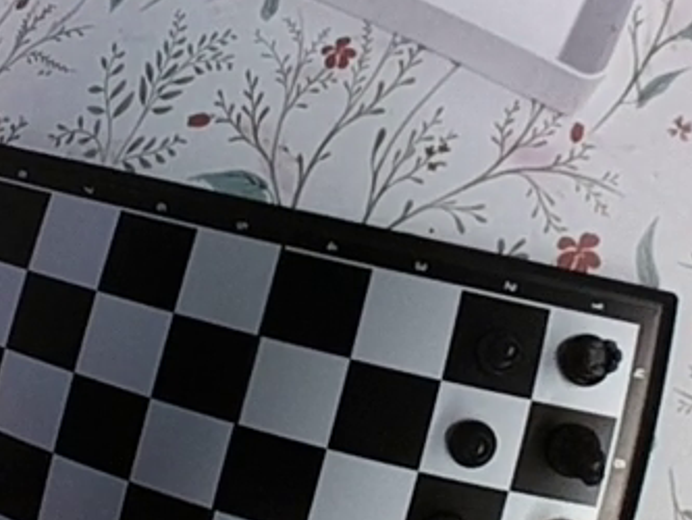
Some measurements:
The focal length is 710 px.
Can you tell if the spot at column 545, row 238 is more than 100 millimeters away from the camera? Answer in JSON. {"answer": true}
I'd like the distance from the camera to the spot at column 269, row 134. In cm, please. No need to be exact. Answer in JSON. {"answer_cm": 27}
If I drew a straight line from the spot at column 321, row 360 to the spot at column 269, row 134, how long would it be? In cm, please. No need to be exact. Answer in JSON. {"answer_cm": 9}
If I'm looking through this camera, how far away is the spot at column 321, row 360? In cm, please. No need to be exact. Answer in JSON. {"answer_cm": 24}
